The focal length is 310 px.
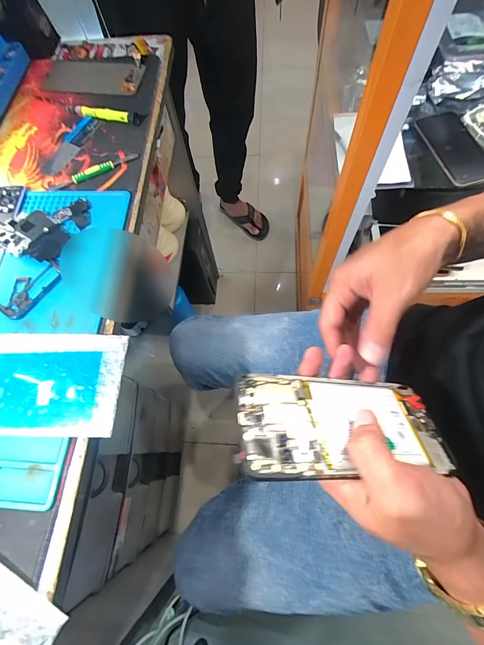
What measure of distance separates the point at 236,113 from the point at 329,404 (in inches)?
34.42

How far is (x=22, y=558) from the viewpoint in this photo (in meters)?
0.24

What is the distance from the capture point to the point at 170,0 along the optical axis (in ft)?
1.82

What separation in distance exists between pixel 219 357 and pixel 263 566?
28.1 centimetres

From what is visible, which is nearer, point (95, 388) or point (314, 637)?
point (95, 388)

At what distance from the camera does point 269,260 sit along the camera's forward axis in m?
1.15

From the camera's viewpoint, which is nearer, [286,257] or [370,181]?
[370,181]

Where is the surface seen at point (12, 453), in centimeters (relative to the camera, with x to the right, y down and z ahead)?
(-20.2, 11.6, 27.0)

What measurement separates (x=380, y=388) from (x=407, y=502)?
0.318ft

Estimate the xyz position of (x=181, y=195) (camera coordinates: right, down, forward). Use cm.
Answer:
(-15.0, -31.5, 76.1)

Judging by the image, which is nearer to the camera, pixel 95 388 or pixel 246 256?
pixel 95 388

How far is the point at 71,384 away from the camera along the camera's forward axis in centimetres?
28.4

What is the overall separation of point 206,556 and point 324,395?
1.240 feet

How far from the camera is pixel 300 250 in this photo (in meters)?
1.16

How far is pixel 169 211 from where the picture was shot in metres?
0.71

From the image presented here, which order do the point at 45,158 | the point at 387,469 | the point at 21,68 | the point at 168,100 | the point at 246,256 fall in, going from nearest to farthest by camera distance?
the point at 387,469 < the point at 45,158 < the point at 21,68 < the point at 168,100 < the point at 246,256

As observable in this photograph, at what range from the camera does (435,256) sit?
0.23 metres

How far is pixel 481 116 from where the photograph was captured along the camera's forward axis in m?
0.52

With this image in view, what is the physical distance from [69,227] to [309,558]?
0.49 metres

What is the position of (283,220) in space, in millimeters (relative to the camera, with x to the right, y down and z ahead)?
(164, -398, 1197)

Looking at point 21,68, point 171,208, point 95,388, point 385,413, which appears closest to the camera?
point 385,413

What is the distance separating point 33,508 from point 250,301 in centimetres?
93.5

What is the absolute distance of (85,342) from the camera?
29.8cm
